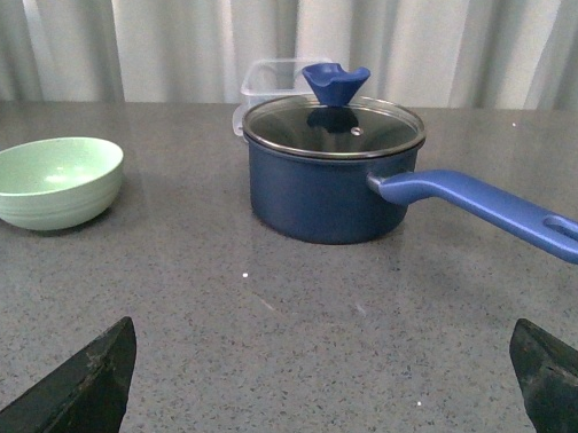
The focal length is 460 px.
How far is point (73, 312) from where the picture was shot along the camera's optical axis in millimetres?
334

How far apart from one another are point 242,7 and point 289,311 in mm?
574

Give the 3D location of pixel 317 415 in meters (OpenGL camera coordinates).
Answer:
(0.016, -0.115, -0.262)

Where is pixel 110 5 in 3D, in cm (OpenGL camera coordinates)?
(-29.8, 35.3, -75.8)

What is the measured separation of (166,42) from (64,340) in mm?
611

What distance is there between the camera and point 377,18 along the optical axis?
2.494 feet

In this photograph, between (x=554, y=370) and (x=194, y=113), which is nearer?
(x=554, y=370)

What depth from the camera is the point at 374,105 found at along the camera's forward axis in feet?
1.575

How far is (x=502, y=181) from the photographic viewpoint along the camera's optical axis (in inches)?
21.57

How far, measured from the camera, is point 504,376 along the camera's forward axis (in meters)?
0.289

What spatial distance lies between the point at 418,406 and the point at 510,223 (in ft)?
0.399

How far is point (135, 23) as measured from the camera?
29.71 inches

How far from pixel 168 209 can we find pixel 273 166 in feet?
0.464

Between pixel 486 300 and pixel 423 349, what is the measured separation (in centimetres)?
8.1

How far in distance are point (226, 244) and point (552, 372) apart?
0.348 meters

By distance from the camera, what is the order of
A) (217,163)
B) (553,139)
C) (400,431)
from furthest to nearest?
(553,139) > (217,163) > (400,431)

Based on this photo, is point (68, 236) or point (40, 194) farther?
point (68, 236)

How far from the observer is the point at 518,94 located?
0.797m

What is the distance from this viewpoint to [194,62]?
80.8cm

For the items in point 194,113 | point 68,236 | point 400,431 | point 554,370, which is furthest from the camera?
point 194,113

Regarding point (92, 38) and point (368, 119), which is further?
point (92, 38)

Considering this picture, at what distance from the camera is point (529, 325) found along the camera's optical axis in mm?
97

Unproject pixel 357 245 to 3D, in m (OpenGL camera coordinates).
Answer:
(0.062, -0.027, -0.419)
